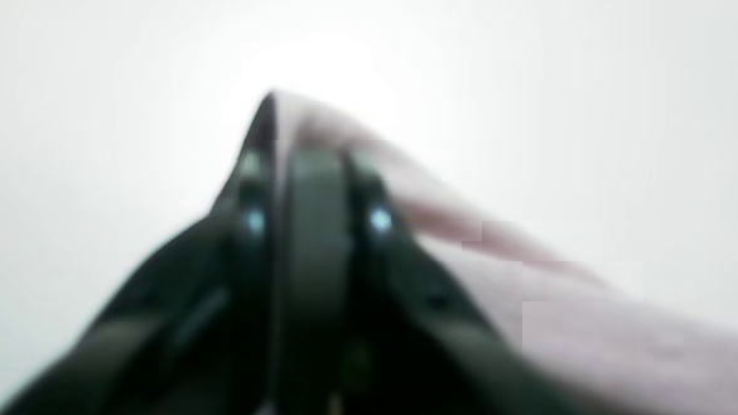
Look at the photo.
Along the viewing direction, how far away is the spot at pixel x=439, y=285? 93 millimetres
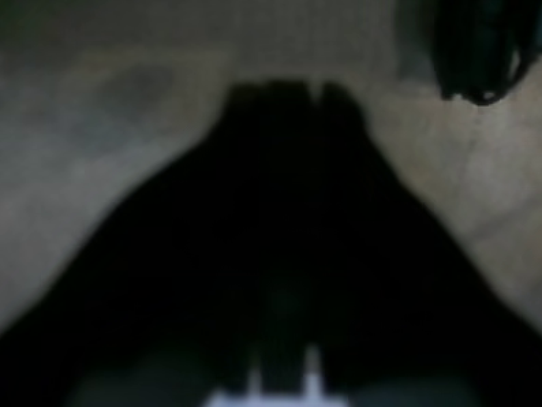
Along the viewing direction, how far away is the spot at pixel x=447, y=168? 830 millimetres
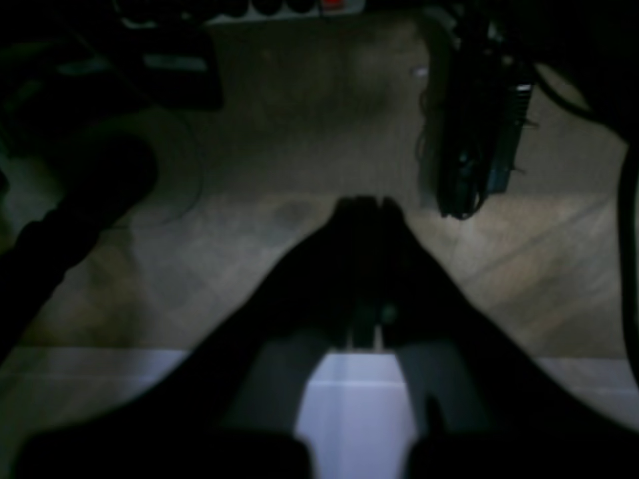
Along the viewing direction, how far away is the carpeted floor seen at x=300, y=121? 648 millimetres
